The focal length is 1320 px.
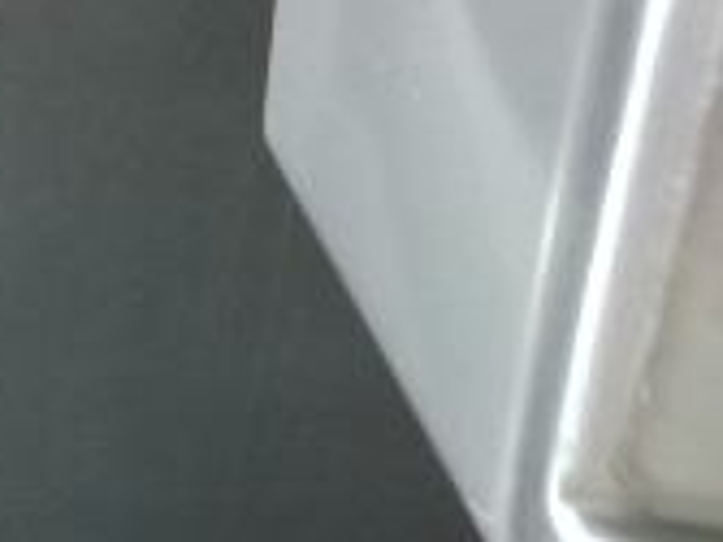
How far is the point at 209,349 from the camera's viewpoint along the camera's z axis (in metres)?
0.628

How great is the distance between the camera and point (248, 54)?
0.543 meters

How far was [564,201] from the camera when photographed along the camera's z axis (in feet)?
0.442

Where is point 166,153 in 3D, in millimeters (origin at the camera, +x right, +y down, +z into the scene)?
(-81, -49, 562)

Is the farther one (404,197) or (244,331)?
(244,331)

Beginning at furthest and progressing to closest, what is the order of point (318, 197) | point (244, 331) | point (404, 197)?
point (244, 331) > point (318, 197) > point (404, 197)

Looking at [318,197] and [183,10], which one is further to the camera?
[183,10]

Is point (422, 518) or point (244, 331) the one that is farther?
point (422, 518)

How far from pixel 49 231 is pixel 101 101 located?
0.066 m

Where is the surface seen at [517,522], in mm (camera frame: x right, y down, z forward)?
(17, 28, 145)

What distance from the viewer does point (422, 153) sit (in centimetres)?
18.4

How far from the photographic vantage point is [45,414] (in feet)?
2.071

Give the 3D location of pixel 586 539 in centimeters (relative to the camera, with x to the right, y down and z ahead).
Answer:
(2.3, 2.8, 13.5)

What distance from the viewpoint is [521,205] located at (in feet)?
0.478

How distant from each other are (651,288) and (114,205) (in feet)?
1.526

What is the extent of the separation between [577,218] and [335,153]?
108 millimetres

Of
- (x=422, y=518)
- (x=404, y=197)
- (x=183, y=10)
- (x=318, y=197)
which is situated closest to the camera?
(x=404, y=197)

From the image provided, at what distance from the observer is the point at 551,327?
13.7 centimetres

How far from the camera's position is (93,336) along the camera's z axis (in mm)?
610

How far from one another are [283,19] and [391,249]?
98 mm

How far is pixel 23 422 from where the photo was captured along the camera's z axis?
63.2cm

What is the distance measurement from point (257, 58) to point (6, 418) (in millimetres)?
214

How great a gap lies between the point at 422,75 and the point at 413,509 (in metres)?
0.565
